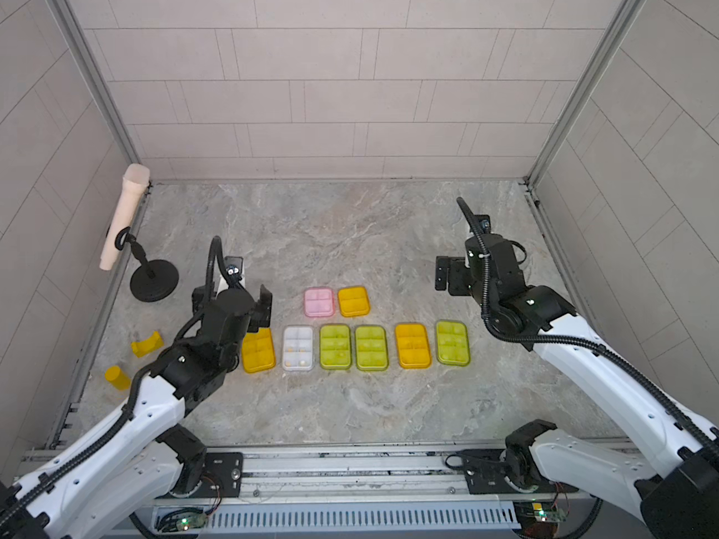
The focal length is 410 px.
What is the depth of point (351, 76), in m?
1.010
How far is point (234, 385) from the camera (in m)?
0.848
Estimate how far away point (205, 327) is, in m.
0.587
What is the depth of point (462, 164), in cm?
123.1
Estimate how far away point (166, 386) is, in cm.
53.1
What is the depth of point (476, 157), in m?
1.201
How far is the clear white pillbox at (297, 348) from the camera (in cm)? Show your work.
Edges: (297, 325), (297, 372)
Physical size ≈ 10.0 cm
Apparent size = 372 − 325 = 47 px
Distance = focal length × physical size ÷ apparent size = 410 × 10.0 ÷ 47 = 87.2 cm
